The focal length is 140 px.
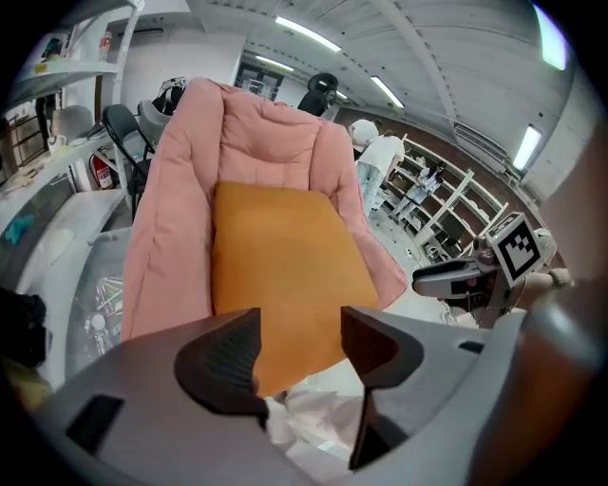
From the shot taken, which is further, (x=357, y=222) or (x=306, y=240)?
(x=357, y=222)

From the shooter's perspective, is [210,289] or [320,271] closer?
[210,289]

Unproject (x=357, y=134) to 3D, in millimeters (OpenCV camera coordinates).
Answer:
(1022, -1950, 2210)

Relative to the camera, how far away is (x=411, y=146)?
10.323ft

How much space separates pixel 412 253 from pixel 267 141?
3.10 meters

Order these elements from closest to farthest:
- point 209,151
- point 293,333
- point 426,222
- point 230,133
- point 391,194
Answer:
point 293,333
point 209,151
point 230,133
point 426,222
point 391,194

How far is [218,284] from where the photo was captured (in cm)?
21.0

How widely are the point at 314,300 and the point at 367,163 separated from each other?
1.85m

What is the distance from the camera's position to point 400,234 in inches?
106.25

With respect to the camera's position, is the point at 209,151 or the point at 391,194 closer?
the point at 209,151

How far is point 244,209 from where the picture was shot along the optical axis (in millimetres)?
300

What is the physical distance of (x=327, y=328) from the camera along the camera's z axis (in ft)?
0.71

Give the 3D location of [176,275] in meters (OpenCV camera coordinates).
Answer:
(-0.179, 0.052, 0.160)

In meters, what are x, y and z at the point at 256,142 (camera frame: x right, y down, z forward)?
(-0.152, -0.322, 0.412)

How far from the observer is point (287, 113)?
40.8 cm

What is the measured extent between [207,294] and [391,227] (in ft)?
10.78

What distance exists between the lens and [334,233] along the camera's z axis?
1.153ft

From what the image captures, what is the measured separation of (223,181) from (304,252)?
311 mm

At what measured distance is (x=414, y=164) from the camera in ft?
10.19

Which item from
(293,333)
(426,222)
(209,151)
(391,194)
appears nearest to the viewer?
(293,333)

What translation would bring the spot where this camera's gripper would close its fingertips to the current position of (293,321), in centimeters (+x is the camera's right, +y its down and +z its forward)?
(-2.3, 7.7, 9.6)

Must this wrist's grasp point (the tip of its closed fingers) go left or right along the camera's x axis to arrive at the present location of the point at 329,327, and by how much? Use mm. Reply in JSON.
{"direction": "right", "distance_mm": 37}

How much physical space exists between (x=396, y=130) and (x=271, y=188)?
220.23 inches

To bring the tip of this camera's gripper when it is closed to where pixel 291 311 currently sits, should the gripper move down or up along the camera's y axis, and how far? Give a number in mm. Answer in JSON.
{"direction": "down", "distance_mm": 64}

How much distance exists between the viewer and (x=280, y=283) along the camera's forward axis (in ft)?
0.77

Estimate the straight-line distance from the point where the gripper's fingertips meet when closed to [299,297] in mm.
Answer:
131

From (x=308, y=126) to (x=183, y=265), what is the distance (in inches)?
23.19
